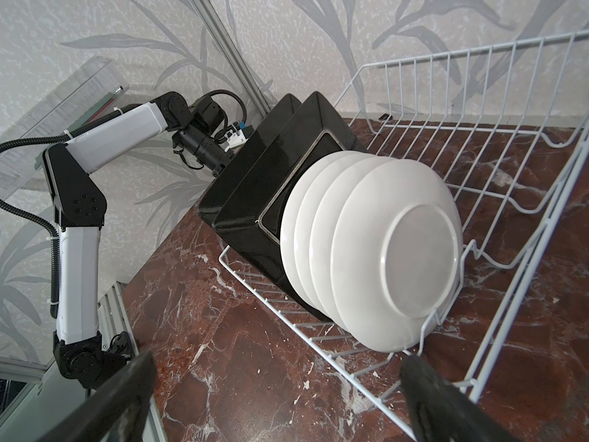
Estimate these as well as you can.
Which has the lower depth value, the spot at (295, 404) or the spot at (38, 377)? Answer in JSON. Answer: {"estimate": "spot at (295, 404)"}
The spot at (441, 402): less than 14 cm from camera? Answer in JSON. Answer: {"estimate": true}
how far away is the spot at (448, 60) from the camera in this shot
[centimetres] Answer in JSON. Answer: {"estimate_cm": 44.8}
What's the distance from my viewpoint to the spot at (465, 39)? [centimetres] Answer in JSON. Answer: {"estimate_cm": 41.8}
